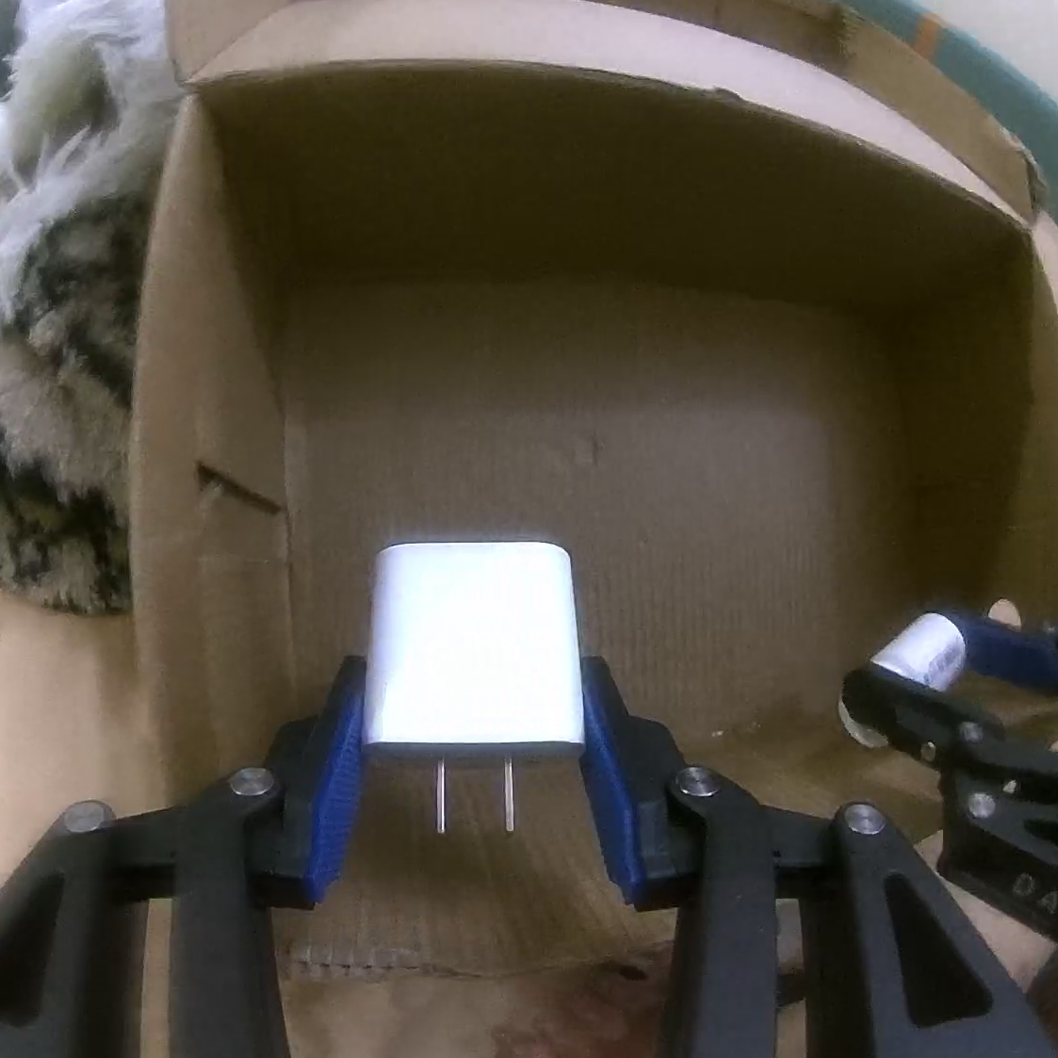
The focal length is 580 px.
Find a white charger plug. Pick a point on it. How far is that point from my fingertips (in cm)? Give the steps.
Where the fingertips would meet: at (472, 670), depth ≈ 13.1 cm
White charger plug: at (471, 627), depth ≈ 10.4 cm
Ahead = object depth − fingertip depth = 10.4 − 13.1 = -2.7 cm
Right of the fingertips ≈ 0.0 cm
Down from the fingertips ≈ -1.5 cm
Straight-line distance = √(ahead² + right² + down²) = √((-2.7)² + 0.0² + (-1.5)²) = 3.1 cm
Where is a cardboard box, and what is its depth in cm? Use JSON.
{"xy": [518, 249], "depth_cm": 17.7}
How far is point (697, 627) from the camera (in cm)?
19.4
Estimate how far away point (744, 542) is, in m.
0.201
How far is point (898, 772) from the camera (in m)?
0.142
